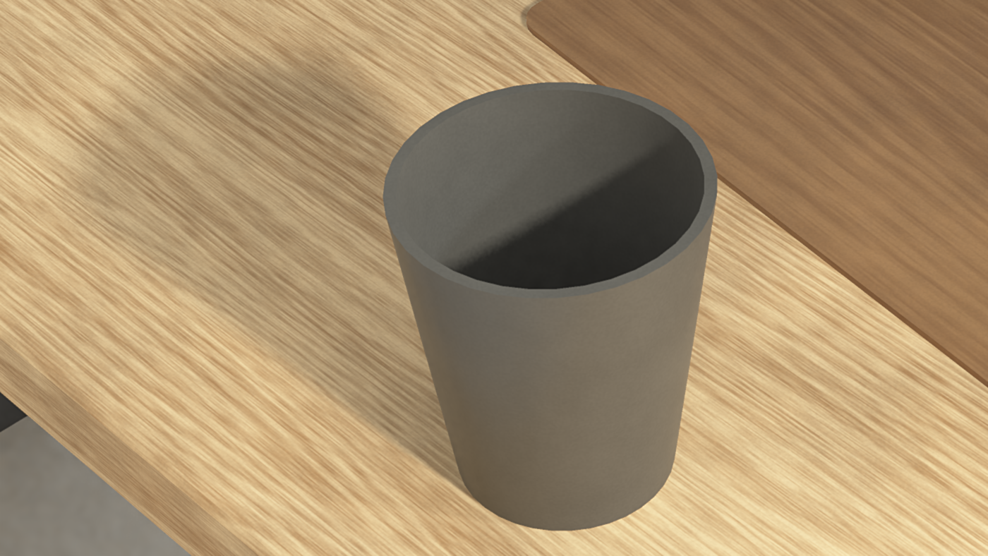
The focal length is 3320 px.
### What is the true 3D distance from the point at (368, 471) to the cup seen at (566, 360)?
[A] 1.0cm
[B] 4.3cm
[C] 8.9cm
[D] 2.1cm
[C]

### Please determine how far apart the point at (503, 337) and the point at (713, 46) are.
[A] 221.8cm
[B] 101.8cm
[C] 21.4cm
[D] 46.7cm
[C]

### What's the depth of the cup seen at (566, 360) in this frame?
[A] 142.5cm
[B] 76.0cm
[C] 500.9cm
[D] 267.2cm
[B]

